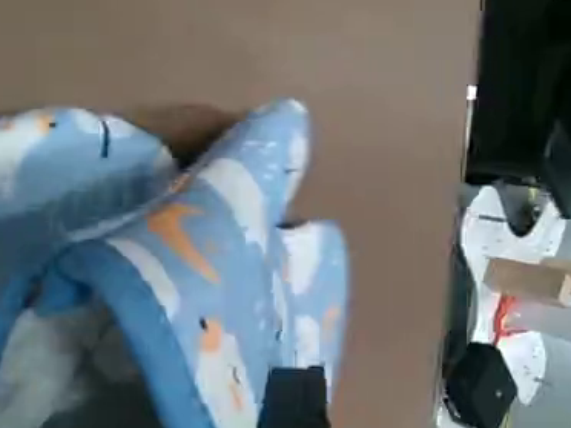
Q1. Kindly provide the distance between point (561, 322) and point (539, 195). (in cm) A rough figure will do. Write numbers in words.
A1. forty-six centimetres

Q2. depth of point (2, 154)
(in cm) A rough figure will do. Write numbers in words.
A2. twenty-one centimetres

Q3. From the viewpoint of this shot, is point (462, 161) under 20 centimetres away? Answer yes or no.
A3. no

